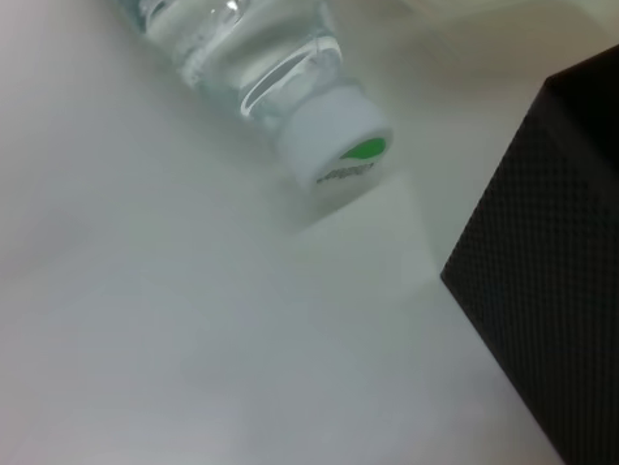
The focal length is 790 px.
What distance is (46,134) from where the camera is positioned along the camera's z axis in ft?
0.871

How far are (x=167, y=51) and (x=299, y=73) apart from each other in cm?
4.6

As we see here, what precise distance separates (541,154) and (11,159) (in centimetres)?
17.8

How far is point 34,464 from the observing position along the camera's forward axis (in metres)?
0.225

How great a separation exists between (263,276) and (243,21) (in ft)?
0.255

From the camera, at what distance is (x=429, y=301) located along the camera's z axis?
24.5 centimetres

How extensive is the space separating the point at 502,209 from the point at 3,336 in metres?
0.152

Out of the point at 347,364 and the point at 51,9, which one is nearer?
the point at 347,364

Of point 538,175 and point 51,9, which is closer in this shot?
point 538,175

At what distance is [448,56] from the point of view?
0.279 metres

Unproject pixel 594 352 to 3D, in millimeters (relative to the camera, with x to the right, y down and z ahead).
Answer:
(64, 27, 180)

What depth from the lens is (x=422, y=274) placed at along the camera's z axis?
0.249m

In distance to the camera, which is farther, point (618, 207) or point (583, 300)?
point (583, 300)

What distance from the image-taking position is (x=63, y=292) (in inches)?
9.64

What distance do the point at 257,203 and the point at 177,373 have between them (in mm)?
60

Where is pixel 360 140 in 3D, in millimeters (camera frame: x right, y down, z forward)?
(14, -26, 220)

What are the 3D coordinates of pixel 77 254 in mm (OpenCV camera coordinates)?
(-73, 7, 250)

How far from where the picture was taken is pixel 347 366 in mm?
237

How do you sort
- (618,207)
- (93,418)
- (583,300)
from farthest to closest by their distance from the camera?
(93,418) → (583,300) → (618,207)

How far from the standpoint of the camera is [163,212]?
0.255 metres

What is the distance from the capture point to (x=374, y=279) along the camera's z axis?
0.813ft

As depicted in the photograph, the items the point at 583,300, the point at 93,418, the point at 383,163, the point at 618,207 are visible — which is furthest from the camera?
the point at 383,163

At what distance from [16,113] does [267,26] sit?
0.318ft
